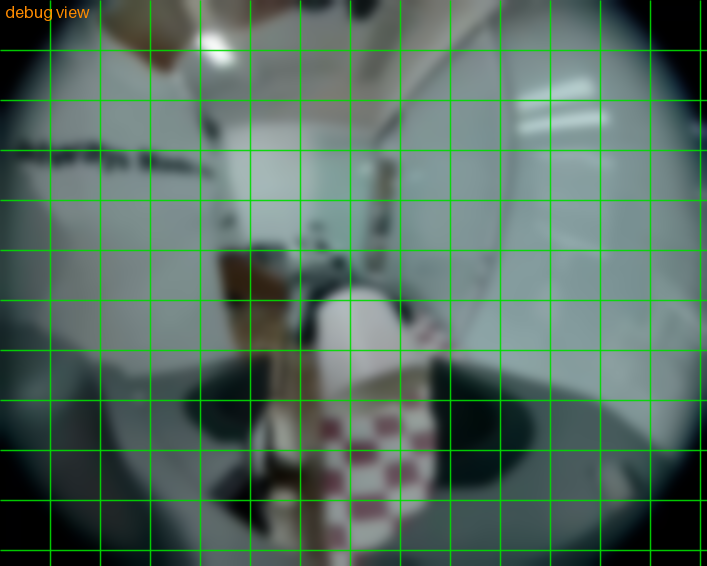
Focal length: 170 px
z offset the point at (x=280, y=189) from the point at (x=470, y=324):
1.64 m
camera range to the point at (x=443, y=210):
0.87 m
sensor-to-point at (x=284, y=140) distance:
2.03 m
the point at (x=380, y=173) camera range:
2.41 m
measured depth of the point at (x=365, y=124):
2.05 m
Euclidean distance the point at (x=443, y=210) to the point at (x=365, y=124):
2.34 m
